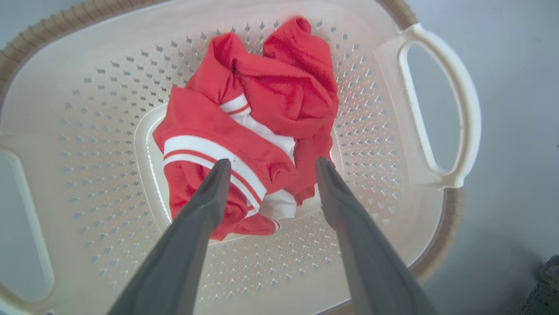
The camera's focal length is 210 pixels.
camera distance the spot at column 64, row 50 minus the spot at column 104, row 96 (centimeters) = -4.6
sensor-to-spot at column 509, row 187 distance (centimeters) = 31.7
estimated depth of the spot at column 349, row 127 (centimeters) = 26.9
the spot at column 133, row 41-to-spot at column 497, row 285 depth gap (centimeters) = 15.8
